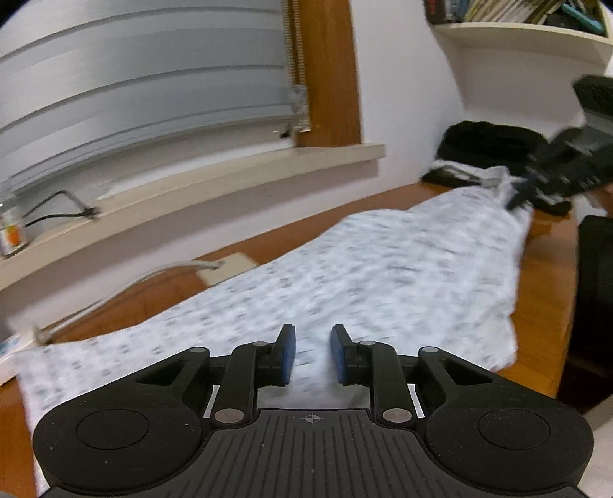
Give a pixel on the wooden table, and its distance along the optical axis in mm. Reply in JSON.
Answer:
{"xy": [543, 276], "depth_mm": 272}

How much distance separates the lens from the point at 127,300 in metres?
0.298

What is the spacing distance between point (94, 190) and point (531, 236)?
2.218 feet

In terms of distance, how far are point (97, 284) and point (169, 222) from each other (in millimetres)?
130

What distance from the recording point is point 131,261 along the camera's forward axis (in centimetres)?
32.0

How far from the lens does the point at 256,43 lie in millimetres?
379

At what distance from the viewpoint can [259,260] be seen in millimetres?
368

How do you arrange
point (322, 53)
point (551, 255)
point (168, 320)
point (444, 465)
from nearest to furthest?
point (444, 465) → point (168, 320) → point (551, 255) → point (322, 53)

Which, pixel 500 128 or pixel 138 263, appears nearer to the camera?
pixel 138 263

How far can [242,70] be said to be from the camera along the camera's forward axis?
15.21 inches

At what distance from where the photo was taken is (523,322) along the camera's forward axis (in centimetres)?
21.6

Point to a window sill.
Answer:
(230, 172)

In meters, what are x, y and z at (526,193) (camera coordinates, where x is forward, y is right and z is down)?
(0.230, 0.220, -0.070)

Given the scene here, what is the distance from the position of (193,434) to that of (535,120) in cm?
103.0

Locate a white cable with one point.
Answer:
(152, 273)

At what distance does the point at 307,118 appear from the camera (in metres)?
0.469

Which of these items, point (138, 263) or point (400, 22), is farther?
point (400, 22)

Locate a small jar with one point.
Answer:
(11,233)

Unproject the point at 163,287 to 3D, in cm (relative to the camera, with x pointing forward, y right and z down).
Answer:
(32.1, -18.5, 3.2)

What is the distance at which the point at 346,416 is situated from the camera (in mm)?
62
